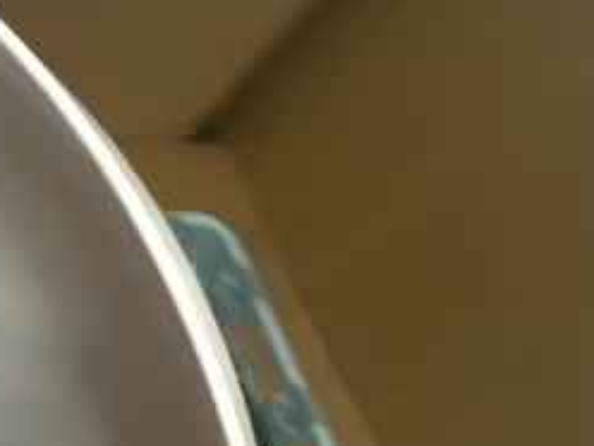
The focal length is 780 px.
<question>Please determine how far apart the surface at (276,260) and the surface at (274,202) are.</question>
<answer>That's roughly 0.054 metres.</answer>
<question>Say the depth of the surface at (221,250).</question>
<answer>Estimated at 0.533 metres.</answer>
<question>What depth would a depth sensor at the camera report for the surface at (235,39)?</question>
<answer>It's about 0.644 metres away.</answer>
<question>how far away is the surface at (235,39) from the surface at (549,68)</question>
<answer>Estimated: 0.243 metres.</answer>
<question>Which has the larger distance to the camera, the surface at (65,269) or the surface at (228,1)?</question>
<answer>The surface at (228,1) is further.</answer>
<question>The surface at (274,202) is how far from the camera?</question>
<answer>Approximately 0.736 metres.</answer>
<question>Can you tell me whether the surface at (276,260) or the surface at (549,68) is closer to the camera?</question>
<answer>The surface at (549,68) sits closer.</answer>
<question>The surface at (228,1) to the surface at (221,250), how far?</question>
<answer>About 0.194 metres.</answer>
